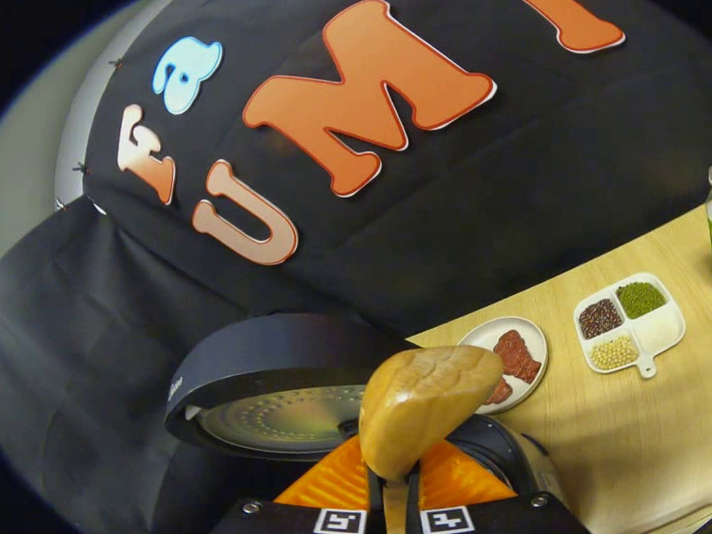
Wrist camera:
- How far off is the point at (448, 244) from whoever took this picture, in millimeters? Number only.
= 577
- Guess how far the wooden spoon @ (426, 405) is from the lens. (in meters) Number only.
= 0.073
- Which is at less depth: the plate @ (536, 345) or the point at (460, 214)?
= plate @ (536, 345)
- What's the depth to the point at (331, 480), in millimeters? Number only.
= 82
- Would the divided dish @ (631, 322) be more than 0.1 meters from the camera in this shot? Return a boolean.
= true
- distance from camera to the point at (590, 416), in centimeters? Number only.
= 25.0
